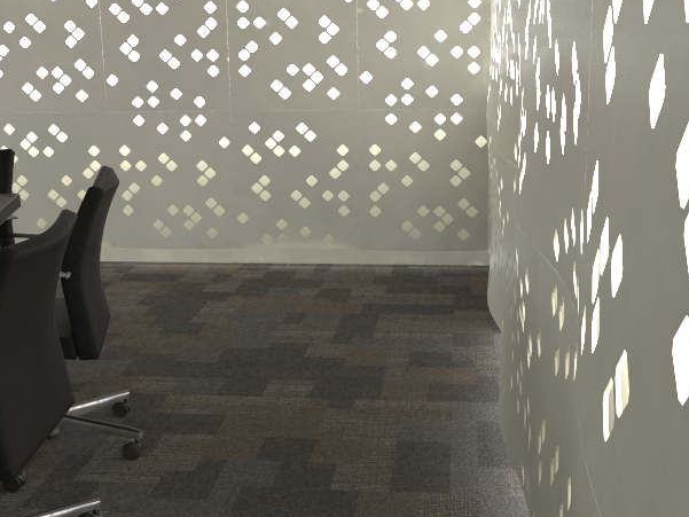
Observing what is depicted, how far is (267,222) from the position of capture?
483 cm

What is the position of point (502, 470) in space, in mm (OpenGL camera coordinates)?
(411, -551, -2641)

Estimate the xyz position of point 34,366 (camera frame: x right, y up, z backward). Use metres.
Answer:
(-0.62, -0.22, -2.03)

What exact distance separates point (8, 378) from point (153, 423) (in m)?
1.10

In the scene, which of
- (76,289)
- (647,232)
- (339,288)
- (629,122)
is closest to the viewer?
(647,232)

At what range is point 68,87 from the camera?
4.77 metres

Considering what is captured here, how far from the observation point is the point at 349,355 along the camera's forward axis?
141 inches

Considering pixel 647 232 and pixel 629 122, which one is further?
pixel 629 122

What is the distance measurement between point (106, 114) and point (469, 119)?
67.0 inches

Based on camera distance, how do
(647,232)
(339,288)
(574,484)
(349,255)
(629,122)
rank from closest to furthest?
(647,232)
(629,122)
(574,484)
(339,288)
(349,255)

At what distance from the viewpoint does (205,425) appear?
2968 millimetres

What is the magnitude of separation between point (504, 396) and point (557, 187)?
117 centimetres

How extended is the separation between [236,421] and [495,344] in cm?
111

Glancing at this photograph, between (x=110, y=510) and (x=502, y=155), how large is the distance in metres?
1.45

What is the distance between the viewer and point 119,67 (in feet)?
15.5

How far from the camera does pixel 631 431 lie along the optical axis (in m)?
0.70

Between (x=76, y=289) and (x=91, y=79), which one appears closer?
(x=76, y=289)

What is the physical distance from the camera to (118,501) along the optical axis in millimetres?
2499

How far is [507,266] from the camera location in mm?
2839

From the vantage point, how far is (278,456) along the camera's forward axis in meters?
2.75

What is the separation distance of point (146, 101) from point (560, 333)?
11.8 ft

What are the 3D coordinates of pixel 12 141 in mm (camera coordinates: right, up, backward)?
(-1592, 560, -4863)

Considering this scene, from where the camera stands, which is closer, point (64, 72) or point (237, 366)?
point (237, 366)
